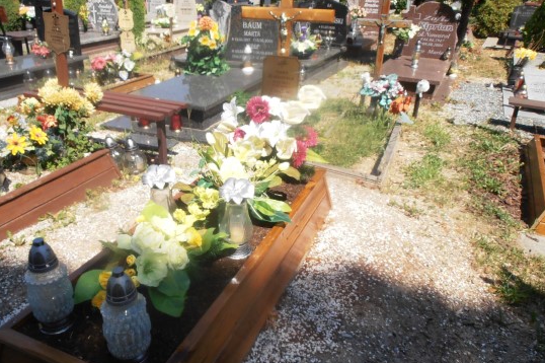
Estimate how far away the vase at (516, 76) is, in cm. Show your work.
Edges: (517, 66), (511, 87)
Real size ≈ 28.4 cm
Size in the image = sqrt((517 - 511)^2 + (87 - 66)^2) = 22 px
Focal length ≈ 450 px
Distance from the camera = focal length * real size / size in the image = 450 * 28.4 / 22 = 580.9 cm
